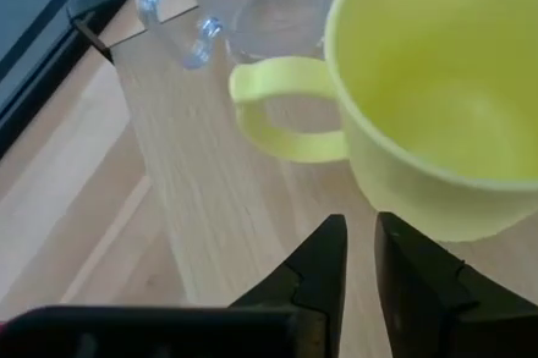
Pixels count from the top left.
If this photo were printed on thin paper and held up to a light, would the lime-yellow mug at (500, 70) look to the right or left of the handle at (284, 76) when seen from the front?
Right.
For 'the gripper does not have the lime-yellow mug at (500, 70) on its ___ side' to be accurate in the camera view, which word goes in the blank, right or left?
Left.
